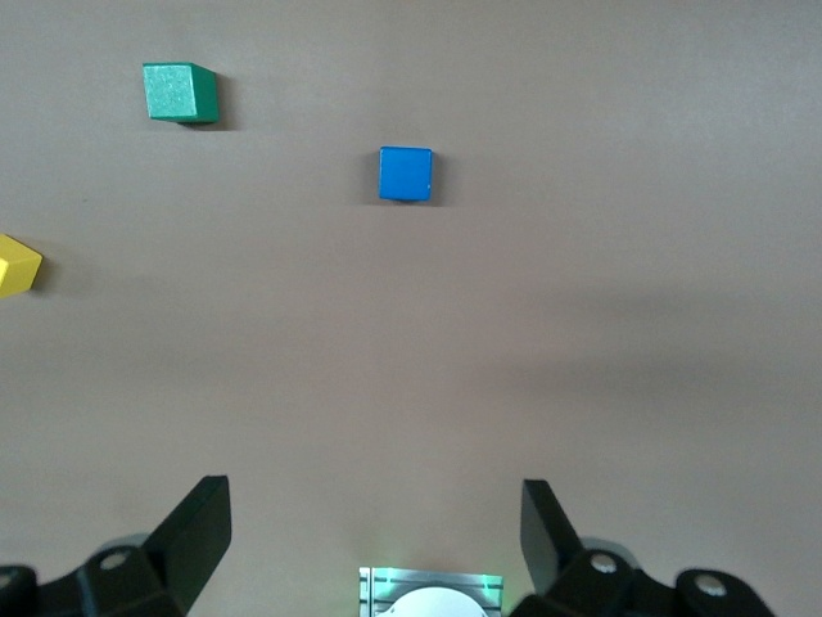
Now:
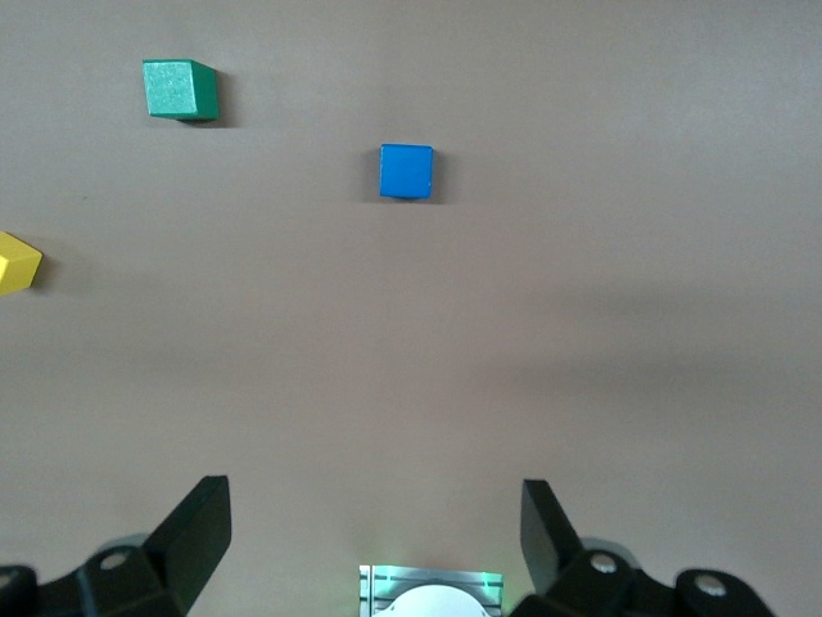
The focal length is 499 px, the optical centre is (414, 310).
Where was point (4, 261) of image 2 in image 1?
[4, 264]
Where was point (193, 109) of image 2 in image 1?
[193, 112]
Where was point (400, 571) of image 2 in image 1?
[400, 573]
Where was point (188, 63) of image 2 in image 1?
[188, 66]
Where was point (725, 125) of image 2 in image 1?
[723, 127]
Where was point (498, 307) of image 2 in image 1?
[498, 309]
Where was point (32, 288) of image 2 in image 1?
[32, 291]
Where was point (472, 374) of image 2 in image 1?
[471, 376]
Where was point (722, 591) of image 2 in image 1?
on the gripper
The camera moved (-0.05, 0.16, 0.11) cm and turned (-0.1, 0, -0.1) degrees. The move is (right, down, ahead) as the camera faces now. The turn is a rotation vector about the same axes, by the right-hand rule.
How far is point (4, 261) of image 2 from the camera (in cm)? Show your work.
In image 1: (4, 264)
Lens distortion: small
Corrected for the turn = (4, 264) rotated by (0.1, 0, 0.1) degrees = (4, 262)
Parallax in y = 262 - 261 = 1 px, too small to triangulate
Depth ≈ 51.6 cm
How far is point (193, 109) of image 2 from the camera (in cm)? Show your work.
In image 1: (193, 112)
Lens distortion: small
Corrected for the turn = (193, 112) rotated by (0.1, 0, 0.1) degrees = (193, 111)
Parallax in y = 111 - 109 = 2 px, too small to triangulate
Depth ≈ 47.5 cm
